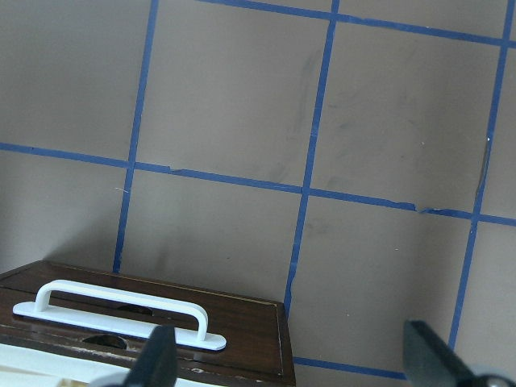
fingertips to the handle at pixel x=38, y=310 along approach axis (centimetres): 19
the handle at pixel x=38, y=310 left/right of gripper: left
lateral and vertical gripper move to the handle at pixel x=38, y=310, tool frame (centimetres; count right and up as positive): [-23, -7]
